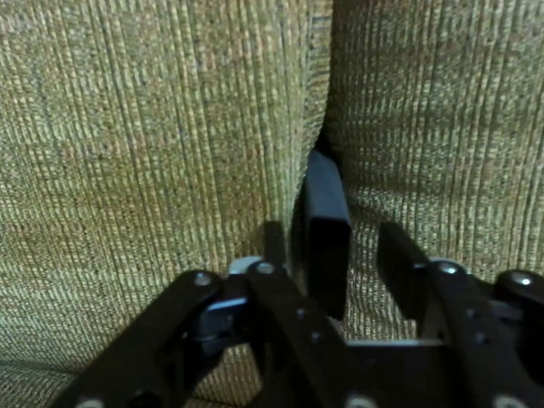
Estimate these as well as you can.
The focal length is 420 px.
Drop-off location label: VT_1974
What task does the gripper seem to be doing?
It seems to be picking a dark object out of a gap in the upholstery.
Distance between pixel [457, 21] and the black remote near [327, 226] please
92 mm
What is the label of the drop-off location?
VT_1974
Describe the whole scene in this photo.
A black gripper reaches in from the bottom of the view toward a ribbed, tan-green fabric surface that looks like upholstery. A dark, narrow object with flat sides is wedged in the gap where two padded sections meet. The gripper's fingers are open on either side of it.
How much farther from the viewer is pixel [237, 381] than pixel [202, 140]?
48 mm
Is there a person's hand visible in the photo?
No, no person's hand is visible.
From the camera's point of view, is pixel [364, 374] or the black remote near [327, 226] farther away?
the black remote near [327, 226]
